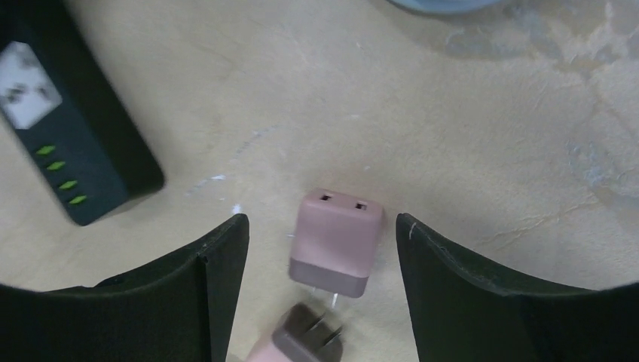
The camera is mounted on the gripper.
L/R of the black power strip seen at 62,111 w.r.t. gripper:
left
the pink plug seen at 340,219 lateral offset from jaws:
right by 0.9 centimetres
